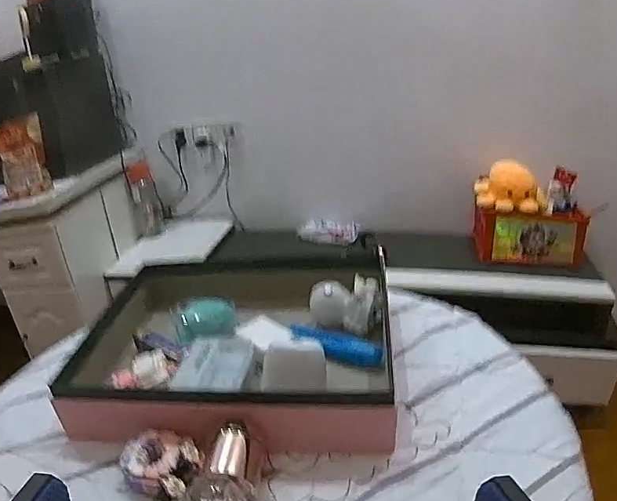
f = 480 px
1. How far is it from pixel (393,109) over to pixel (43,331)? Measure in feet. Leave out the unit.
4.1
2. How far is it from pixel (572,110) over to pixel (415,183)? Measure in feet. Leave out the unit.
1.9
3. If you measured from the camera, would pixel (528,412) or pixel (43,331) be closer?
pixel (528,412)
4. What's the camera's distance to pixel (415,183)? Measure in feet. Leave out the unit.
4.9
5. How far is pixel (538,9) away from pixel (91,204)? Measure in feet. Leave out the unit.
4.8
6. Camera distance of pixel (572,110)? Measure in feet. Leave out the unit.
4.3
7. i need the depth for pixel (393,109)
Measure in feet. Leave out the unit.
4.7
